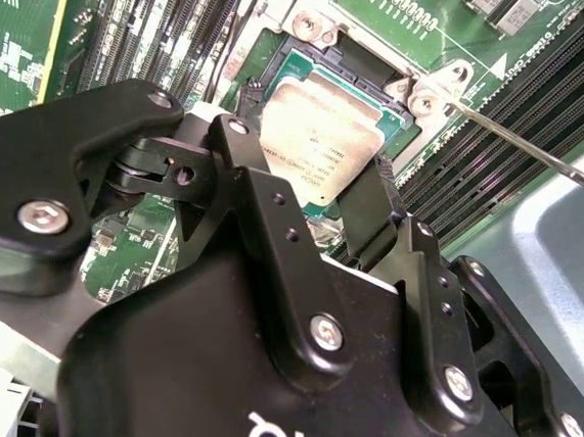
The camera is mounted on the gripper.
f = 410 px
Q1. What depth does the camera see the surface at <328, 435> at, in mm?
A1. About 61 millimeters

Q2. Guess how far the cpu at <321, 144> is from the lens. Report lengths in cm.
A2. About 14.3 centimeters

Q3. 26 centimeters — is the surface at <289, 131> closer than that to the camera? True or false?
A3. True

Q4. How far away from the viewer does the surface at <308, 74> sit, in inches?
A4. About 5.0 inches

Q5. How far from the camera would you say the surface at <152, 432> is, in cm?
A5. About 4.9 centimeters

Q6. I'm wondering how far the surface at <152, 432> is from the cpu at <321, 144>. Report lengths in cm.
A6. About 11.1 centimeters

